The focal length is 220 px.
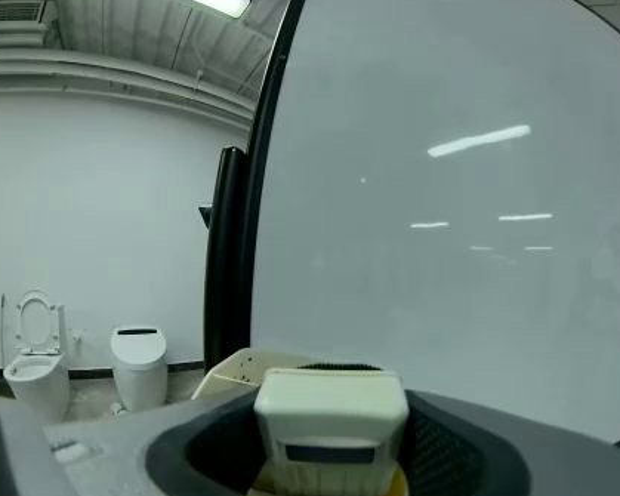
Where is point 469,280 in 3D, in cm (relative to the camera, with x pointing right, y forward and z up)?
(11.8, 14.0, -2.1)

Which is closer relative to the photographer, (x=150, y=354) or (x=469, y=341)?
(x=469, y=341)

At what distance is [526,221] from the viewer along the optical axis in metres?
0.14

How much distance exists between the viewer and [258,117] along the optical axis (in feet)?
0.66

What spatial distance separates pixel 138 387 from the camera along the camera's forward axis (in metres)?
1.09

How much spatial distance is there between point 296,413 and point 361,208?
5.45 inches

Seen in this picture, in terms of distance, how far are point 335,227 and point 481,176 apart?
125 millimetres

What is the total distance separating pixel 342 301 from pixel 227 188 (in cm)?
13.0

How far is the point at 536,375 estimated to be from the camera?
0.375 feet

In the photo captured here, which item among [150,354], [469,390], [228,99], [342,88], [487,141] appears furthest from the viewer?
[228,99]

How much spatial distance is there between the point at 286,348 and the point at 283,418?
4.07 inches

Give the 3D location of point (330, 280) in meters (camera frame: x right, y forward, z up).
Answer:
(0.015, 0.160, -0.024)

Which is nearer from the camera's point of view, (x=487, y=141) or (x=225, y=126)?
(x=487, y=141)

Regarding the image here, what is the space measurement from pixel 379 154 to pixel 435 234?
0.07 m

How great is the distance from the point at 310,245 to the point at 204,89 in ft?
7.57

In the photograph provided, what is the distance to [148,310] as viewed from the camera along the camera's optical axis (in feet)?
5.86

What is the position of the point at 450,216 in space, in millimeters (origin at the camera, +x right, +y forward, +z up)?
(104, 148, 26)

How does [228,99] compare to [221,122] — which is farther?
[221,122]

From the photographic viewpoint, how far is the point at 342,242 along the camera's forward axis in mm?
162

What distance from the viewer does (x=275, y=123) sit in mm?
187

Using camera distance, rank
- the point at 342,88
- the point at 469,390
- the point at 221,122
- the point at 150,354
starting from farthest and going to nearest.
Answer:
the point at 221,122
the point at 150,354
the point at 342,88
the point at 469,390

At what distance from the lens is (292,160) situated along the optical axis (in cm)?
17.8

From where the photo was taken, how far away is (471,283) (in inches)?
5.47
